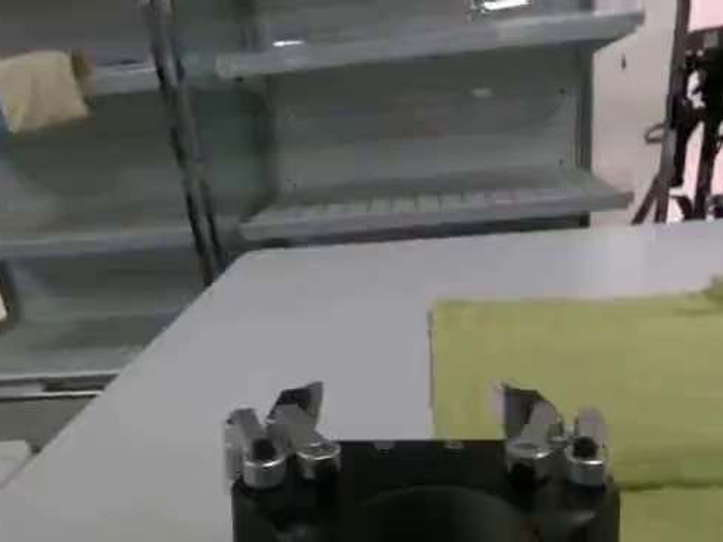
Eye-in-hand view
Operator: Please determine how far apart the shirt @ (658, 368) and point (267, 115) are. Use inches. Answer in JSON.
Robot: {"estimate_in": 49.6}
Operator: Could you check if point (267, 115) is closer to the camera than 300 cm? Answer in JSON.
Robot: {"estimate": true}
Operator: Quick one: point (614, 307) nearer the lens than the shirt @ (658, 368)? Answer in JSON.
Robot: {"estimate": false}
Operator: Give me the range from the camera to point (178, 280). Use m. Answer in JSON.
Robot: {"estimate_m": 1.542}
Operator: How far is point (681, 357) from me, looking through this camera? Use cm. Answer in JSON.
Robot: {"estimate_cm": 35.9}
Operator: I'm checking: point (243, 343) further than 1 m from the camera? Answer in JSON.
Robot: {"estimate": false}
